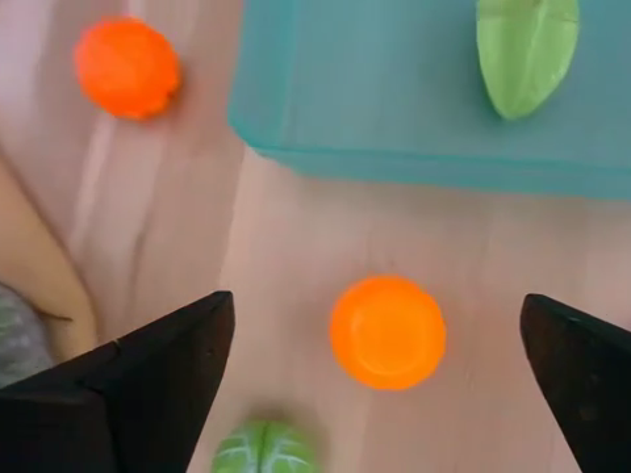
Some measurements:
Along the optical axis, pixel [199, 272] is offset behind pixel [108, 380] by 17cm.
From the viewpoint of this photo, the orange fruit @ [387, 331] is 17cm away.
The distance between the camera and pixel [65, 298] comes out to 22cm.
Going straight from pixel [196, 130] to the orange fruit @ [387, 331] covers 16cm.
The segment joining pixel [108, 380] and pixel [74, 96] has a length of 24cm.
The straight-line distance between pixel [366, 180] and pixel [65, 298] is 17cm.
